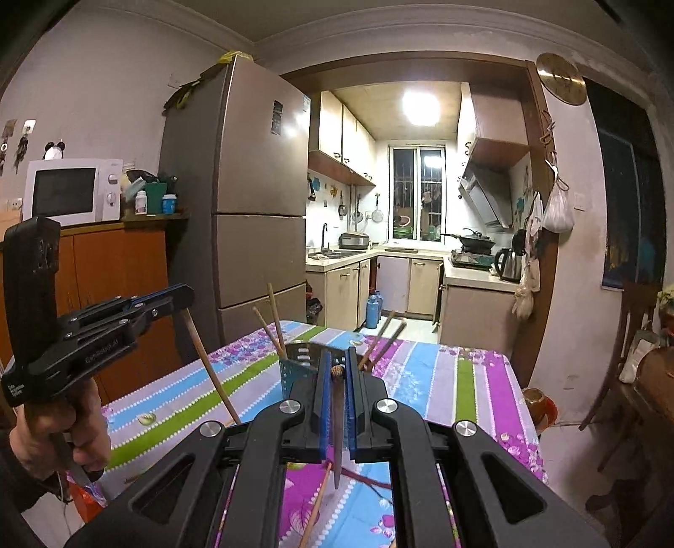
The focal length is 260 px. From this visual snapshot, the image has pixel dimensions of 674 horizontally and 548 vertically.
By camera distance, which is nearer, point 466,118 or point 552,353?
point 552,353

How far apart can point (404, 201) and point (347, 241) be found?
1019 mm

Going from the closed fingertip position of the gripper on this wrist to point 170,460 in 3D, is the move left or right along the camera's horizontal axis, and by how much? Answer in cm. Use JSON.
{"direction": "left", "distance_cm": 4.7}

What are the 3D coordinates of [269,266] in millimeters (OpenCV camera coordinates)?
(-289, -90, 1107)

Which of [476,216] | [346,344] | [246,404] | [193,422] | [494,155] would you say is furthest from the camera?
[476,216]

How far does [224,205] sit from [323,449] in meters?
0.940

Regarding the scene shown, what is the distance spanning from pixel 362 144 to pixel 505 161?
1672 mm

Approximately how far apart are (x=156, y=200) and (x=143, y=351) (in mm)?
598

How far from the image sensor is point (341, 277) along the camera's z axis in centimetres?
204.0

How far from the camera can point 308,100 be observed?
113.9 centimetres

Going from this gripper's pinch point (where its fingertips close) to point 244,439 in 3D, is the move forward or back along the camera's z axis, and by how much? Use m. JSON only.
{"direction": "back", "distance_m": 0.061}

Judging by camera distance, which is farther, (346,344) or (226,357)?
(346,344)

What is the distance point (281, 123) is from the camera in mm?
1003

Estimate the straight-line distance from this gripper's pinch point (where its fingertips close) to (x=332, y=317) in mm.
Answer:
1863

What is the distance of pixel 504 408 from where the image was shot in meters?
0.399

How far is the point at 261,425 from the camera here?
2.73 inches

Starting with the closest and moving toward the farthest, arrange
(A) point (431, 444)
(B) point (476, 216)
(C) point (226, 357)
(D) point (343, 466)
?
(A) point (431, 444), (D) point (343, 466), (C) point (226, 357), (B) point (476, 216)

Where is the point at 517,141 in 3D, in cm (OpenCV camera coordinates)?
(110.7, -88.5, 110.2)

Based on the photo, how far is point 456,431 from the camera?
6.5 cm

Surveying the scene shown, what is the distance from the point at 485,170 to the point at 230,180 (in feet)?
6.281

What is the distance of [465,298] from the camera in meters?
1.428

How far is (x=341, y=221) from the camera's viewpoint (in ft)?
10.736

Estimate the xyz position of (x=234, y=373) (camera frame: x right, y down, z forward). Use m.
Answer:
(-0.235, 0.202, 0.552)

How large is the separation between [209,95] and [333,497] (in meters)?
1.320

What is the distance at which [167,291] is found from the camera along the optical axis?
0.566 feet

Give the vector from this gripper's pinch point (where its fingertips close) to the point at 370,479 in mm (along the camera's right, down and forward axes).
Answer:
(46, 227, 154)

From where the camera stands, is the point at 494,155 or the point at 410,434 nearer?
the point at 410,434
